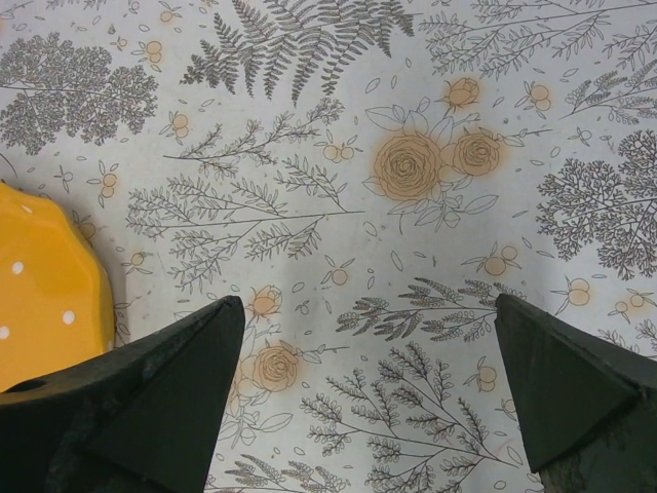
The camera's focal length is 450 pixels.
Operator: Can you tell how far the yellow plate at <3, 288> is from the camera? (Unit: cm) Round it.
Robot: Measured from the camera, the yellow plate at <3, 288> is 30 cm away.
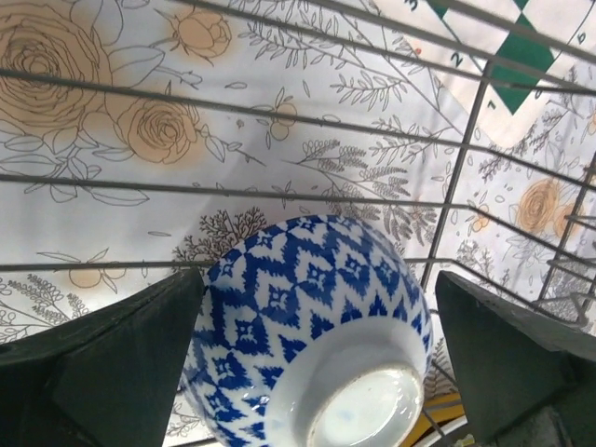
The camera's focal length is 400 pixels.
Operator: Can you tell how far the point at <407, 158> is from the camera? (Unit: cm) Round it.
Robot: Measured from the camera, the point at <407, 158> is 21 cm away.
